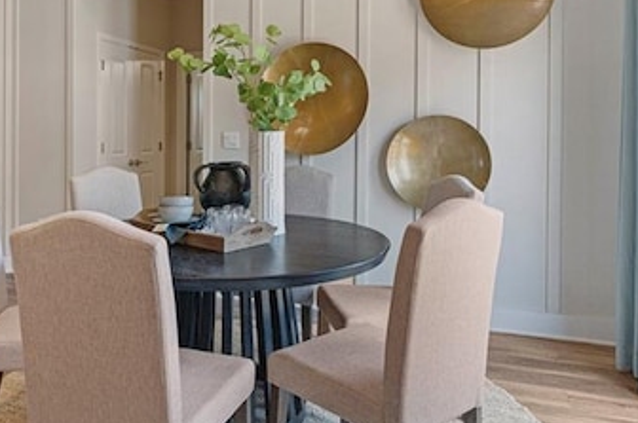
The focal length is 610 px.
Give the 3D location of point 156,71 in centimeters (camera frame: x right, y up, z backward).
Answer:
(-160, 138, -577)

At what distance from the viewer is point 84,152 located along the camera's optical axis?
4.64m

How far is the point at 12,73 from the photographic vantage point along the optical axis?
461 centimetres

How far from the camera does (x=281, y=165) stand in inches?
95.4

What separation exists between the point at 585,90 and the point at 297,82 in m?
1.89

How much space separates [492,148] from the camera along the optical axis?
3.58 metres

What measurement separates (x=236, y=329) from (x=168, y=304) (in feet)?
6.95

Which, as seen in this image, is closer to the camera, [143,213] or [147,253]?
[147,253]

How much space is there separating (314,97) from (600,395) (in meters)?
2.09

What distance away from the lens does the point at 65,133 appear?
4555mm

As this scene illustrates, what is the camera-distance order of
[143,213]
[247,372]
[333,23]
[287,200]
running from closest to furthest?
[247,372]
[143,213]
[287,200]
[333,23]

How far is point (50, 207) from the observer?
15.3ft

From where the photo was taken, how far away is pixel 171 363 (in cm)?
144

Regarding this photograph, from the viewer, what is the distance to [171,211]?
90.4 inches

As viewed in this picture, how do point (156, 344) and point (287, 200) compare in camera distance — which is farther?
point (287, 200)

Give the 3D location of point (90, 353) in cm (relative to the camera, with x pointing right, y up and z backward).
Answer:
(-54, -33, -145)

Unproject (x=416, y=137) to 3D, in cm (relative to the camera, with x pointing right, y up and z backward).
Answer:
(55, 44, -363)

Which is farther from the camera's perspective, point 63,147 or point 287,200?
point 63,147

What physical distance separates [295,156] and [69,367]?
8.41 ft

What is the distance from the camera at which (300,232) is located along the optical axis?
2471mm

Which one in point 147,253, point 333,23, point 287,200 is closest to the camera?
point 147,253

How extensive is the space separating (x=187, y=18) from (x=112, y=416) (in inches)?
211

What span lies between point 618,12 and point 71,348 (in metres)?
3.17
